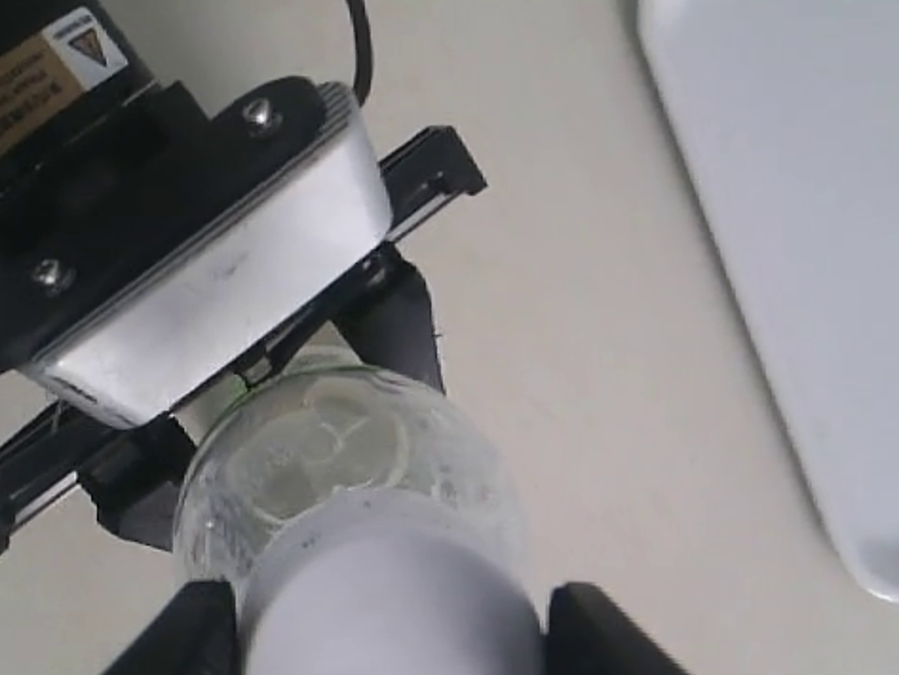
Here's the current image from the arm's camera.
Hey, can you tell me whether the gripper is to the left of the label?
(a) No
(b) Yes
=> a
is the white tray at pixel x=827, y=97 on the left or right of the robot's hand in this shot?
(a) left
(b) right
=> b
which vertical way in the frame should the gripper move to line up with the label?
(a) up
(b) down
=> a
